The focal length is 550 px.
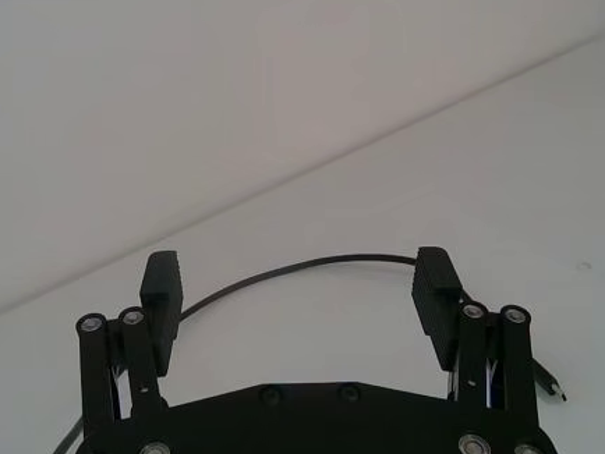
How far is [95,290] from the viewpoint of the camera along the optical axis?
1.466 ft

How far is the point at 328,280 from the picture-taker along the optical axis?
38.1cm

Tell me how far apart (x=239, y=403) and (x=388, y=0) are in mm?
503

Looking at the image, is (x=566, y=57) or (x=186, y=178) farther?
(x=566, y=57)

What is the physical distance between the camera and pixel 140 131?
0.440 meters

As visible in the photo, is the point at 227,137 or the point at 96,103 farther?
the point at 227,137

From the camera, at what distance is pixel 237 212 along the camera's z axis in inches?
19.16

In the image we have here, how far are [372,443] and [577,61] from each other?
67.9cm

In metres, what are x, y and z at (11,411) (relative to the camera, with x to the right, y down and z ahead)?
(-0.185, 0.117, 0.341)

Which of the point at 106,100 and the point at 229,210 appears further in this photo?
the point at 229,210

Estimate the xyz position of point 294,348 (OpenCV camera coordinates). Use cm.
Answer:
(-0.5, 7.3, 33.1)

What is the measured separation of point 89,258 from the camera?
0.457 metres

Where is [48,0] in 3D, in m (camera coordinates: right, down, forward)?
(-0.177, -0.158, 0.369)

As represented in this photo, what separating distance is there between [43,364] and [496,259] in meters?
0.314

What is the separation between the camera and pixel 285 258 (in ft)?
1.365

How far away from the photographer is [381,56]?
55.2 cm

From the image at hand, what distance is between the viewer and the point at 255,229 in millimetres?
461

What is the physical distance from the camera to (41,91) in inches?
15.24

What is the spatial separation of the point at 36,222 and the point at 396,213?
0.280 meters

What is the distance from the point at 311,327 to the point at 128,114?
227mm

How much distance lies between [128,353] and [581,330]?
0.249m

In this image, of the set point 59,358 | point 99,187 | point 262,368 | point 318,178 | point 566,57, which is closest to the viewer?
point 262,368

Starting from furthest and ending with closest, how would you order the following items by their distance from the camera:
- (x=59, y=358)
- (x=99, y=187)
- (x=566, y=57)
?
(x=566, y=57) > (x=99, y=187) > (x=59, y=358)
